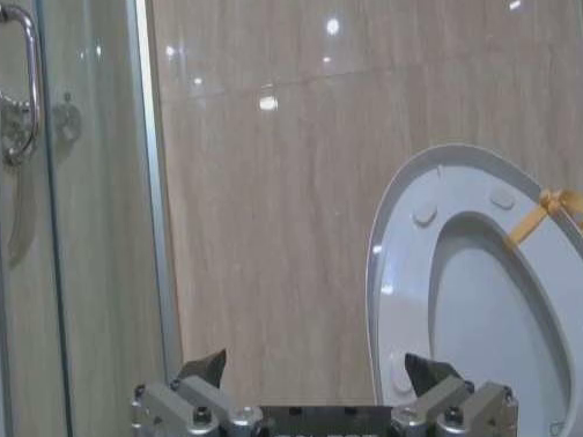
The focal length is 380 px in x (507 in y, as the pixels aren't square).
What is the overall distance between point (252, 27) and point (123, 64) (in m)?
0.322

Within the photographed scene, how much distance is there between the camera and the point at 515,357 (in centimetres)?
58.7

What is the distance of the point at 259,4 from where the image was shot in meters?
0.952

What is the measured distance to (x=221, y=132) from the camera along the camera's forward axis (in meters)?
0.921

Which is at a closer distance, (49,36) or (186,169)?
(49,36)

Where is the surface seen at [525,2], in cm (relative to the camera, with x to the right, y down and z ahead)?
(58.6, -40.5, 93.8)

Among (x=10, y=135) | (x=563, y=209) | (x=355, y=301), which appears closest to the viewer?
(x=10, y=135)

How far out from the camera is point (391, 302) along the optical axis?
0.588m

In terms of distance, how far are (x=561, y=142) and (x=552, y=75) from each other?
129 millimetres

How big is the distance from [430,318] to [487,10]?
668 millimetres

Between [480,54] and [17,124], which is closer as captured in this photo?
[17,124]

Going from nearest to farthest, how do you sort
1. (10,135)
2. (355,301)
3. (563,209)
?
(10,135)
(563,209)
(355,301)

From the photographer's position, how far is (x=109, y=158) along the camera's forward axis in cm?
67.4

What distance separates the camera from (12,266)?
444 millimetres

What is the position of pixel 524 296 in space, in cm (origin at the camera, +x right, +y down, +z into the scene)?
(39.1, 9.8, 61.0)

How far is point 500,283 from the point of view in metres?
0.627

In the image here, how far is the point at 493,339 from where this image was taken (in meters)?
0.604

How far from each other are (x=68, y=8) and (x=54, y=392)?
0.442m

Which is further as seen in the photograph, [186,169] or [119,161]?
[186,169]

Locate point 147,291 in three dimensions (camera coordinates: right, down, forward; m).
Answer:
(-0.294, 0.113, 0.759)

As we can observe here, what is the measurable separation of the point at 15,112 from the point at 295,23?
0.641 metres

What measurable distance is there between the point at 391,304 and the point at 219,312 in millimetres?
427

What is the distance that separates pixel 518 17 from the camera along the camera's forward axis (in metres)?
0.934
